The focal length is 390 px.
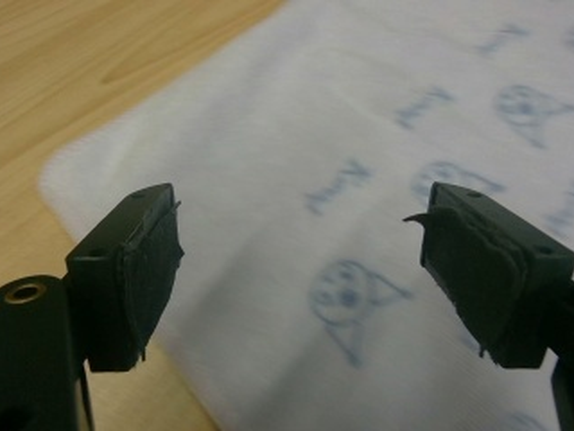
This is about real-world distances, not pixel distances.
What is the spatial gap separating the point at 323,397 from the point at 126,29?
0.170 m

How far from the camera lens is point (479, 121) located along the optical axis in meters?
0.154

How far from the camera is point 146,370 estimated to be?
109 mm

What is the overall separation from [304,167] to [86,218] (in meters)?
0.077

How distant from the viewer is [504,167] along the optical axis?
0.145 m

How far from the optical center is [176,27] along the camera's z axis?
6.83 inches

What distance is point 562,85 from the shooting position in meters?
0.165

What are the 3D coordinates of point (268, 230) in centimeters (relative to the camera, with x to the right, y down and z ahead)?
(-0.6, 0.5, 13.0)

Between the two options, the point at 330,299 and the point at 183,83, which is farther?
the point at 183,83

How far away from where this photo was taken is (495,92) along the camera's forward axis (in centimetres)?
16.1

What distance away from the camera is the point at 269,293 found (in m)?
0.121

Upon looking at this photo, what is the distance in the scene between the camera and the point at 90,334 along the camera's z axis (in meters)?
0.071

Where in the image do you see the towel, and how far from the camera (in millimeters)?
(325, 146), 146 millimeters

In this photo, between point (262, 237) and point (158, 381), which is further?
point (262, 237)

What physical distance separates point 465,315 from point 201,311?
7.3 centimetres

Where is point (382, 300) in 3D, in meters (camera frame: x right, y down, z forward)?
(0.030, 0.026, 0.121)

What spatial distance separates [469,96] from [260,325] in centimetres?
12.4

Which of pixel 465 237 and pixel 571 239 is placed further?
pixel 571 239
